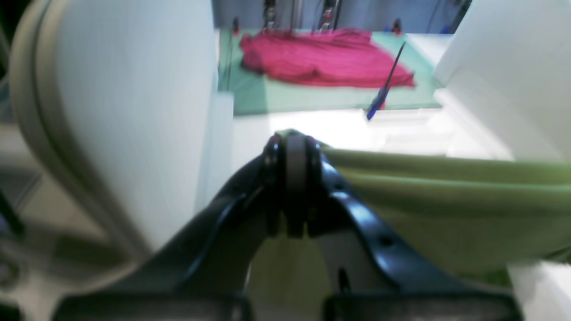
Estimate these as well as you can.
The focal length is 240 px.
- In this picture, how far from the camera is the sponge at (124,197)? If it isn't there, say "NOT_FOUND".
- NOT_FOUND
- Is there a blurred red cloth in view? Reply YES or NO.
- YES
